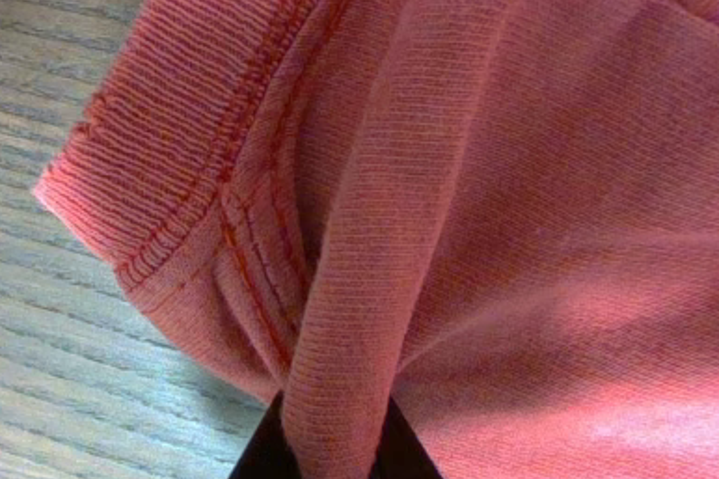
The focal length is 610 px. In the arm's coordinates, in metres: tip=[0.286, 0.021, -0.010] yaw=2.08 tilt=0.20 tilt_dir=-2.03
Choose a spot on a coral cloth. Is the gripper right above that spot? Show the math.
Coral cloth: pixel (488, 168)
Going straight down, the gripper lands at: (328, 419)
Offset right in the image ~ 0.022 m
Offset up in the image ~ 0.041 m
Image right, in the arm's axes = (cos(yaw), sin(yaw)) = (cos(2.08), sin(2.08)) = (-0.487, 0.873)
Image up, in the arm's axes = (-sin(yaw), cos(yaw)) = (-0.873, -0.487)
Move = offset right * image right + offset up * image up = 0.022 * (-0.487, 0.873) + 0.041 * (-0.873, -0.487) = (-0.047, -0.001) m
Target = tip + move = (0.286, 0.021) + (-0.047, -0.001) = (0.239, 0.020) m
Distance to move = sqrt((-0.047)**2 + (-0.001)**2) = 0.047 m
Lined up (within 0.02 m)? 0.047 >= 0.02, so no
